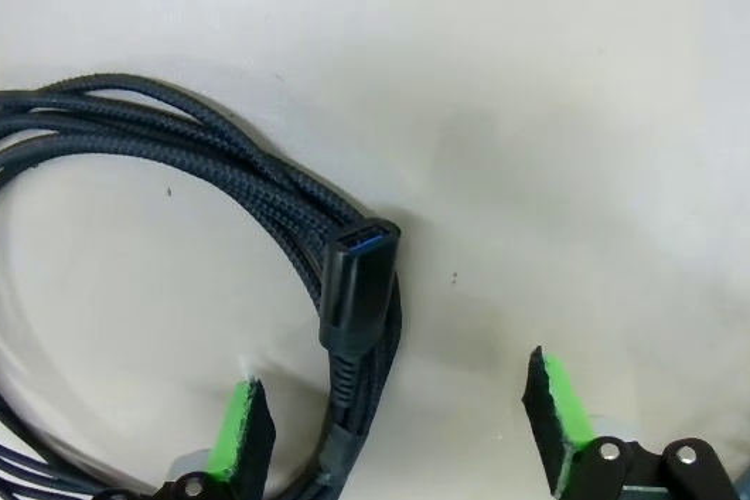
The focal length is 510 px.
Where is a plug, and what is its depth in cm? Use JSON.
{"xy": [358, 291], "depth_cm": 11.9}
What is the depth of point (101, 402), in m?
0.168
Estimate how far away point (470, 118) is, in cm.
12.4
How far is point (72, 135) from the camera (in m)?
0.120
